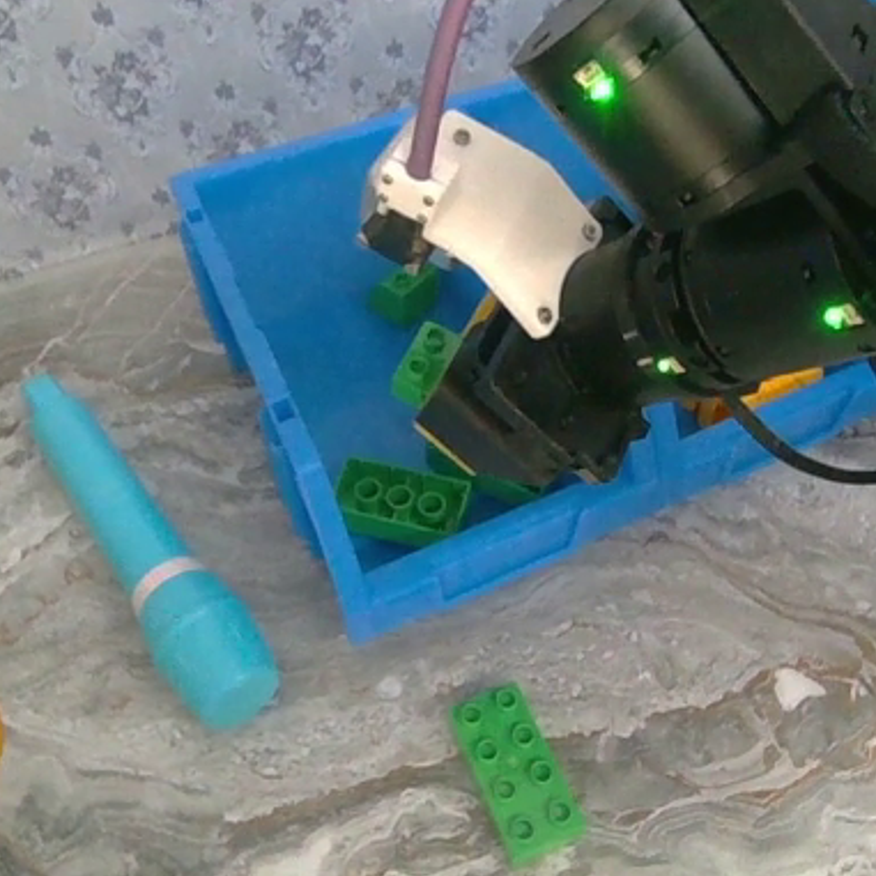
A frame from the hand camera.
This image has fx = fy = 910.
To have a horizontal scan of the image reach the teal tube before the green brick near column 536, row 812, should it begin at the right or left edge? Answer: Left
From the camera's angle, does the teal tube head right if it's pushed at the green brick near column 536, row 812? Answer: Yes
